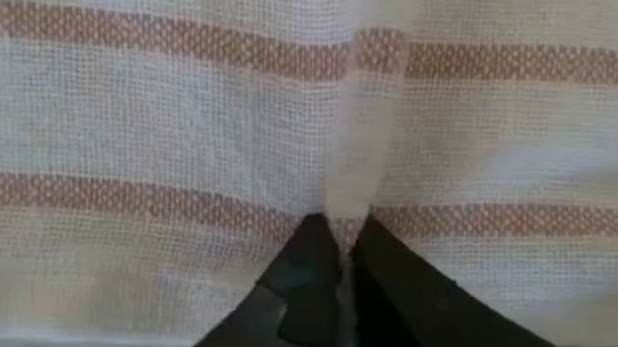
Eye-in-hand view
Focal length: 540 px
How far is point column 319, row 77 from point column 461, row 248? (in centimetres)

4.7 centimetres

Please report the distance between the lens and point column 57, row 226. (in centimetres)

11.2 centimetres

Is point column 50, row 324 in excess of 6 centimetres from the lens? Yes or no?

yes

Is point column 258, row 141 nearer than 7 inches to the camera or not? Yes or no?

yes

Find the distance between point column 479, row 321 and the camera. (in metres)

0.067 metres

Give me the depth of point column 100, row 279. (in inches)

4.4 inches

